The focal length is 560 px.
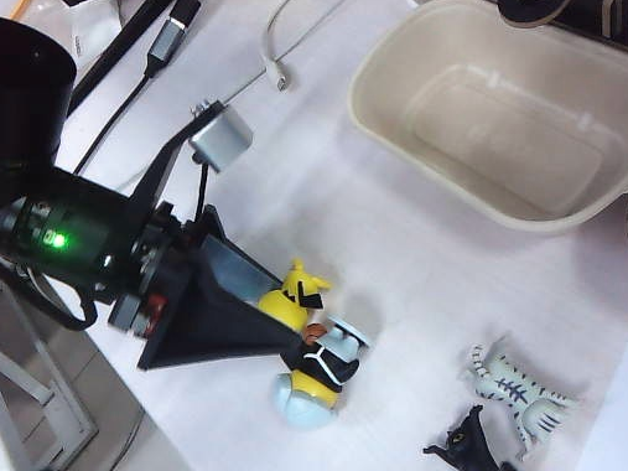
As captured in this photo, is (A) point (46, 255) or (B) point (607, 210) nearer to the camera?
(A) point (46, 255)

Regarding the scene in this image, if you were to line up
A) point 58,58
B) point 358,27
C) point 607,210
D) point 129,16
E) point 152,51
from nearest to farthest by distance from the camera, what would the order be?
1. point 58,58
2. point 607,210
3. point 358,27
4. point 152,51
5. point 129,16

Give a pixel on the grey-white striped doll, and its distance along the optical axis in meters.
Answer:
(515,396), 0.286 meters

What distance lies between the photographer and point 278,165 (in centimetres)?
44.2

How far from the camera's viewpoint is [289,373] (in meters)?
0.333

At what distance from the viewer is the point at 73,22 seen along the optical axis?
65.5 centimetres

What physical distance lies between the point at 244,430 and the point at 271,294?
8.9 cm

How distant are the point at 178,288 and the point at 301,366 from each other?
3.76 inches

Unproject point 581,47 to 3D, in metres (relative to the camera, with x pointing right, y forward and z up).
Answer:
(0.148, 0.312, 0.104)

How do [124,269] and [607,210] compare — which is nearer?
[124,269]

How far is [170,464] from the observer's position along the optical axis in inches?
51.08

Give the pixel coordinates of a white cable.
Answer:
[266, 44]

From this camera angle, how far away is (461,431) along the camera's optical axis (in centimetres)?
29.1

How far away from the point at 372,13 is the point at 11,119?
1.028ft

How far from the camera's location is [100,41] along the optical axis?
61.5 cm

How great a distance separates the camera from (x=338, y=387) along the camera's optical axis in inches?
12.83

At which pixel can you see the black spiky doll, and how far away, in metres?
[476, 464], 0.279 metres

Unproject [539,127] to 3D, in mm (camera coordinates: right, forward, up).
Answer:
(143, 355, 69)

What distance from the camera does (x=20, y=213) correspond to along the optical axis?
0.267 m

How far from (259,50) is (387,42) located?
165 mm
